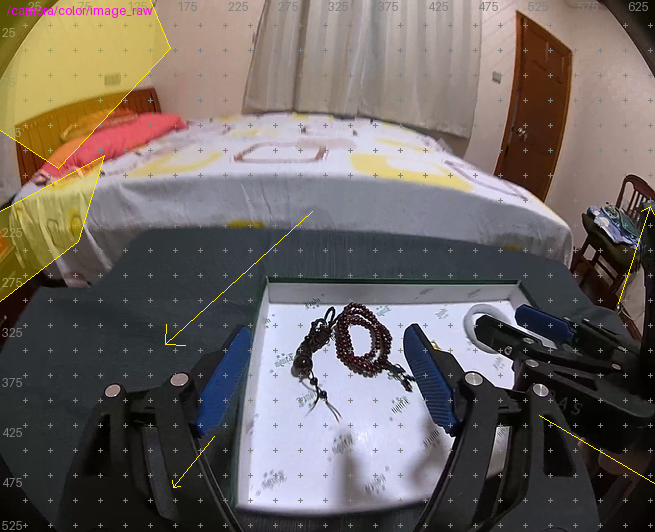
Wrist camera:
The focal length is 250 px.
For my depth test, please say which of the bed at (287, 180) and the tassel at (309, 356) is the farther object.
bed
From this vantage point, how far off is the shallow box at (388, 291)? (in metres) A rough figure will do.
0.26
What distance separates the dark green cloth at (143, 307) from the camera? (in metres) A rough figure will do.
0.24
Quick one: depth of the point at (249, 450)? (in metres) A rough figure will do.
0.14
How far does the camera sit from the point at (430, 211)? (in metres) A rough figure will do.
0.43
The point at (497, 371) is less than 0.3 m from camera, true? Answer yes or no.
Yes
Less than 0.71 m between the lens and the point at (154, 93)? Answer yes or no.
No
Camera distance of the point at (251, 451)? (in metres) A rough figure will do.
0.14
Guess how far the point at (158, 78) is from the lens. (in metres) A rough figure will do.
1.24
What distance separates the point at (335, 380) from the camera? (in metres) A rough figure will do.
0.20
